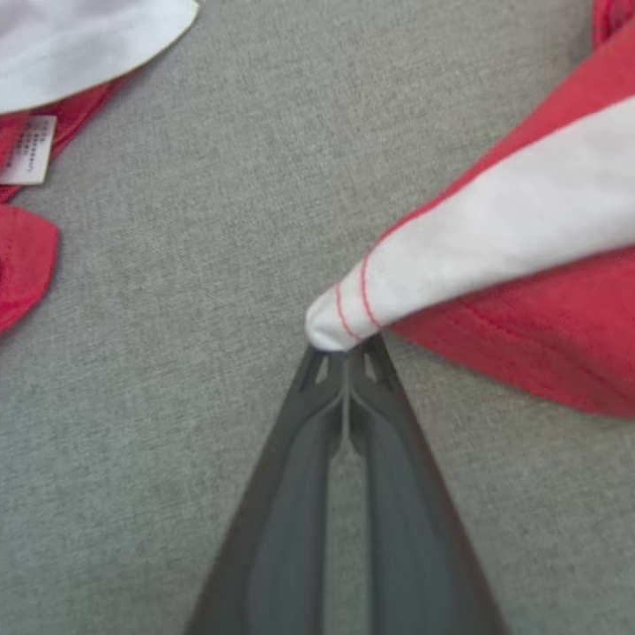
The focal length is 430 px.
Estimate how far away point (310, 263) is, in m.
0.126
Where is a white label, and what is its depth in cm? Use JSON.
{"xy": [28, 160], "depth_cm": 14.6}
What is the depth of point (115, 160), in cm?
14.7
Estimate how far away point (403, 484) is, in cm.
6.6
